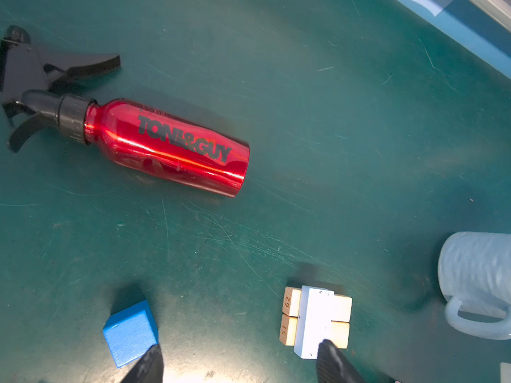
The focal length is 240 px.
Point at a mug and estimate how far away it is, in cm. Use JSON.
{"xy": [505, 277], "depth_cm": 25.4}
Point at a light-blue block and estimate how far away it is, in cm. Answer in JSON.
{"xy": [129, 331], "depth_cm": 17.2}
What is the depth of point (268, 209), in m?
0.244
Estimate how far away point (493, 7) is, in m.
0.269
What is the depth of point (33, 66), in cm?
16.3
